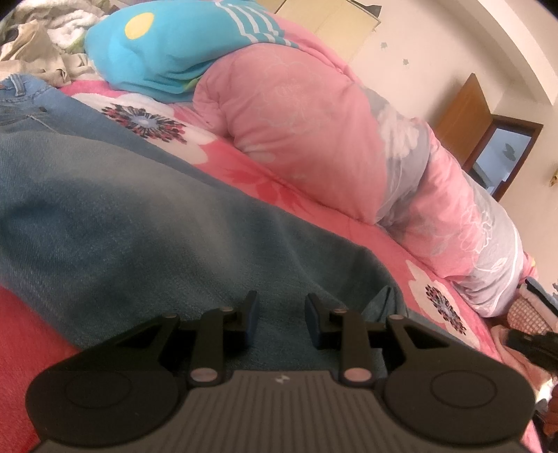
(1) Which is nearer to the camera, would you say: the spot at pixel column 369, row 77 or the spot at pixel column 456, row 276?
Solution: The spot at pixel column 456, row 276.
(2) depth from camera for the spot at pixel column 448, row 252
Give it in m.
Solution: Roughly 0.49 m.
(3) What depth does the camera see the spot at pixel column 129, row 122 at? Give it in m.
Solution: Roughly 0.28 m.
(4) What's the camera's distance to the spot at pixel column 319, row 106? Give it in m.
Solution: Roughly 0.36 m.
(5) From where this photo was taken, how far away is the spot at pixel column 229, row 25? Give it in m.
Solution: Roughly 0.30 m.
